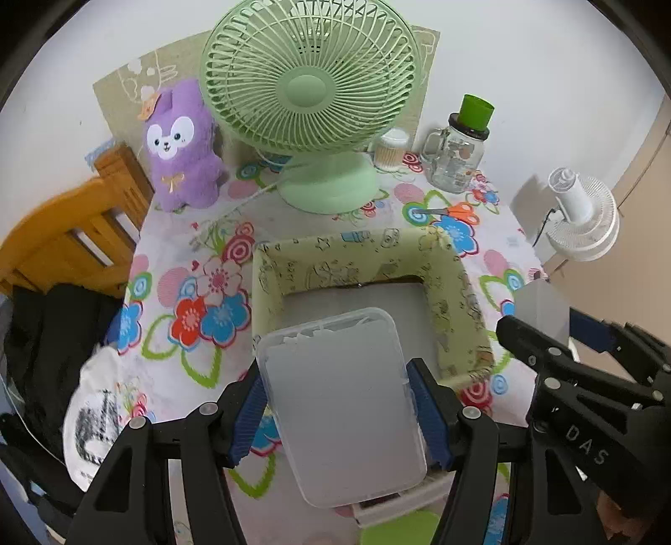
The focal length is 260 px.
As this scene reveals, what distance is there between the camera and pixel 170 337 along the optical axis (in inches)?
11.06

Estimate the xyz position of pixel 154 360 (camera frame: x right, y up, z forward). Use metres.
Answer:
(-0.238, -0.088, 0.265)

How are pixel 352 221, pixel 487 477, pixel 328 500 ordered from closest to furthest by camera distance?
pixel 487 477, pixel 328 500, pixel 352 221

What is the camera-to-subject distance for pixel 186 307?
30.1 cm

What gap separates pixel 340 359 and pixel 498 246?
39.5 cm

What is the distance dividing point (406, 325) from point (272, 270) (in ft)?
0.534

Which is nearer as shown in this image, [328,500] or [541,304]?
[328,500]

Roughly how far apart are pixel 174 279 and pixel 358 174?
0.332 metres

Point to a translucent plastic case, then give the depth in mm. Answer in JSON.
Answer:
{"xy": [340, 403], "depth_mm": 96}

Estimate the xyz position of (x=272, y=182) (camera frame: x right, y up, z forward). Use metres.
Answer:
(-0.114, 0.191, 0.410)

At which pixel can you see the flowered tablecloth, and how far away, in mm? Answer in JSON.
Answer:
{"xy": [185, 252], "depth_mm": 339}

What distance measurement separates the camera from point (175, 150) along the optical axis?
0.934ft

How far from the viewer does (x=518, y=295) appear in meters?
0.135

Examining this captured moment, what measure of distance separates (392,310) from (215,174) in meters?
0.343

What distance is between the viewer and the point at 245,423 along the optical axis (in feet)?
0.244

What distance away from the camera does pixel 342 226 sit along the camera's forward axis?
369 millimetres

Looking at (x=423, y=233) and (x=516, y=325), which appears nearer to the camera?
(x=516, y=325)

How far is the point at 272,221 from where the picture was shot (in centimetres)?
36.8

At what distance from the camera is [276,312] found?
0.250 metres
